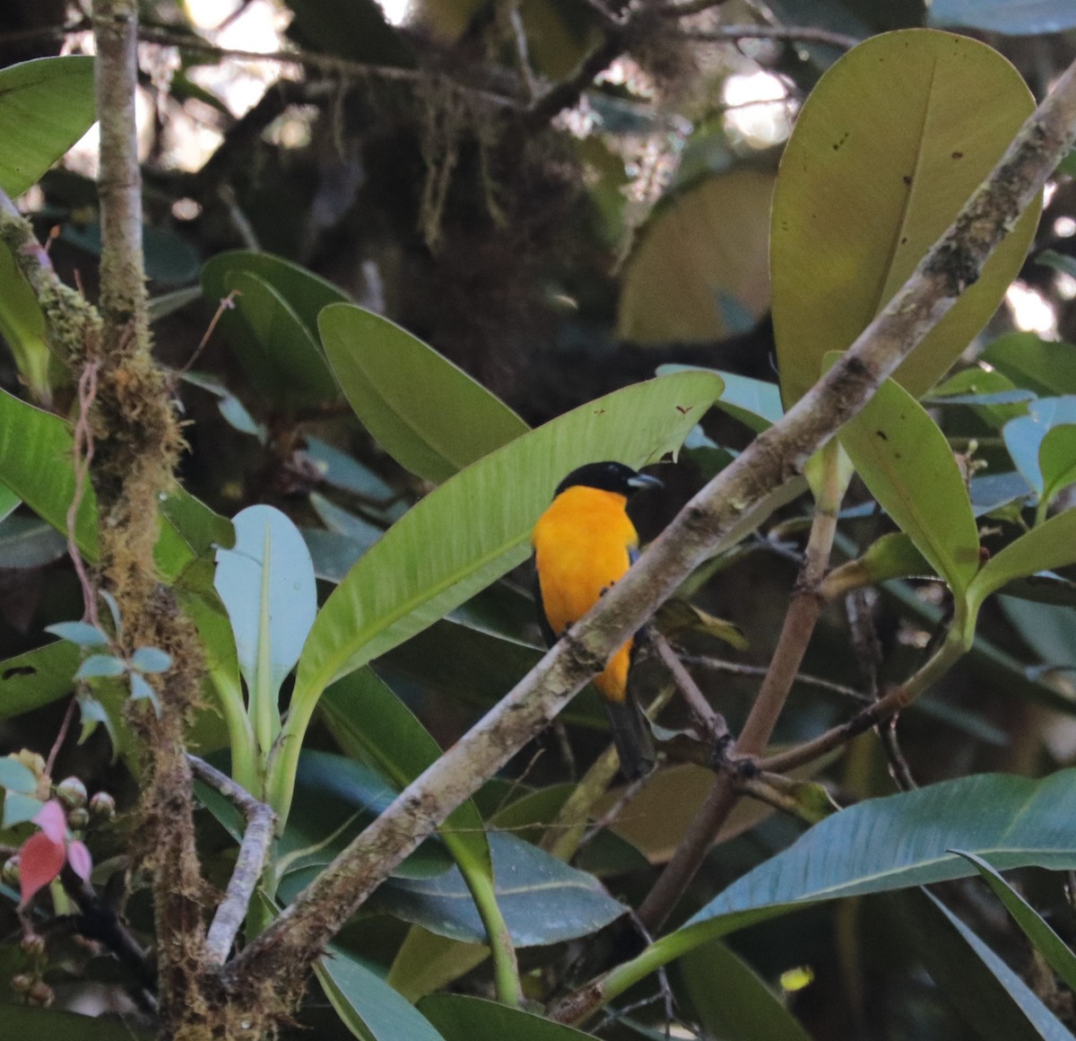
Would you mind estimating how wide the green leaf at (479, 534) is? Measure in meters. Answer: around 0.049 meters
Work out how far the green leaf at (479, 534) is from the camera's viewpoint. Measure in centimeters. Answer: around 81.8 centimeters
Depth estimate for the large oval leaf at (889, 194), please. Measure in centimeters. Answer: around 89.0 centimeters
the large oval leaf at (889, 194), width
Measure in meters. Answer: around 0.128 meters
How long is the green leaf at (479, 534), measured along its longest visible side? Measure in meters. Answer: around 0.266 meters
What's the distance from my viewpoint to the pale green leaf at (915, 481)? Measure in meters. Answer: around 0.817 meters
